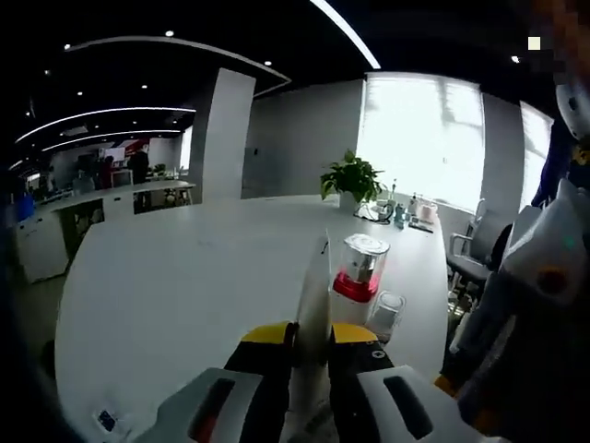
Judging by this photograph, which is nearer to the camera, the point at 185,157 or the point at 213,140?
the point at 213,140

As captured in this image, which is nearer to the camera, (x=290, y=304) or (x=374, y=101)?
(x=290, y=304)

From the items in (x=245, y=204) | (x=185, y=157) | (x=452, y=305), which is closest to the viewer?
(x=245, y=204)

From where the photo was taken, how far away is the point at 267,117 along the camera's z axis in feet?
9.758

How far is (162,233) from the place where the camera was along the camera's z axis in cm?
52.5

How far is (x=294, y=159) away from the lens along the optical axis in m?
2.838

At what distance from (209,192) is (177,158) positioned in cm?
323.3

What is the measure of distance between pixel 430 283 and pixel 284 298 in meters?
0.367

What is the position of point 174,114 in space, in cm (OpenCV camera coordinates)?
(-356.6, -324.5, 372.2)

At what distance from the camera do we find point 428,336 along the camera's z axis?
0.244m

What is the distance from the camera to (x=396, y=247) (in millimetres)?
645

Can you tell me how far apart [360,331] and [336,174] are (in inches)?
44.16

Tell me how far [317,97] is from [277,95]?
0.844 m

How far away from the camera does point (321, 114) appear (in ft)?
8.084

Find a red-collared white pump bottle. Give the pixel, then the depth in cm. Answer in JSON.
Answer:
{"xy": [355, 281], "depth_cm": 16.0}

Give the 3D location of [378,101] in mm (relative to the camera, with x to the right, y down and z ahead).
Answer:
(994, -1761, 2048)

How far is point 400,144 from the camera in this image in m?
2.057

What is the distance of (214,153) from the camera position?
2.288 metres
